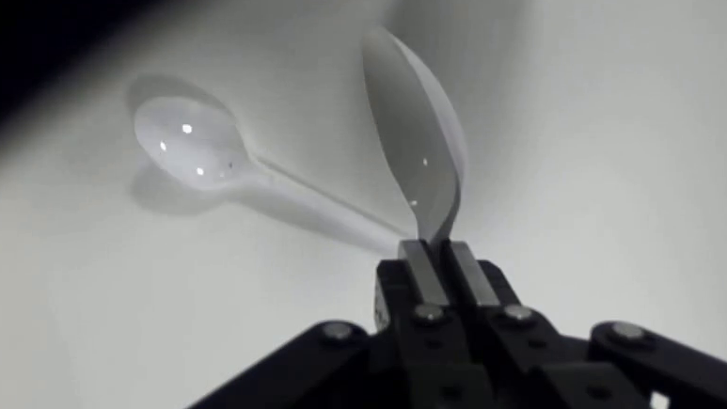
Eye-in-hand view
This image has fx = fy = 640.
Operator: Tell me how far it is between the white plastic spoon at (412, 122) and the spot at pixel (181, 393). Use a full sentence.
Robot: Between the white plastic spoon at (412, 122) and the spot at pixel (181, 393), the distance is 7.5 in.
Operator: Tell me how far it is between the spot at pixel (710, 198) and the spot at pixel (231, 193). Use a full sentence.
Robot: Between the spot at pixel (710, 198) and the spot at pixel (231, 193), the distance is 8.7 in.
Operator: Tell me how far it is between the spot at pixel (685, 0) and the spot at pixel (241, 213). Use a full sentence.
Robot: Between the spot at pixel (685, 0) and the spot at pixel (241, 213), the distance is 9.1 in.
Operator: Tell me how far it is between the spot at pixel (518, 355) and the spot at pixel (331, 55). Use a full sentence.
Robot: Between the spot at pixel (518, 355) and the spot at pixel (331, 55), the distance is 8.8 in.
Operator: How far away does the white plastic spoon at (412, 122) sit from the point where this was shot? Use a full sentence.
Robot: Measured from the camera, the white plastic spoon at (412, 122) is 7.0 in away.
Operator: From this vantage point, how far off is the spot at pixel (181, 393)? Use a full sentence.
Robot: From the lens, the spot at pixel (181, 393) is about 11.7 in away.
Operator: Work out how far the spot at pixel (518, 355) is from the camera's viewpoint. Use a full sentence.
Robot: The z-distance from the camera to the spot at pixel (518, 355) is 4.5 in.
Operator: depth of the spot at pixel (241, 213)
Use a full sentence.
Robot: The distance from the camera to the spot at pixel (241, 213) is 12.0 in.
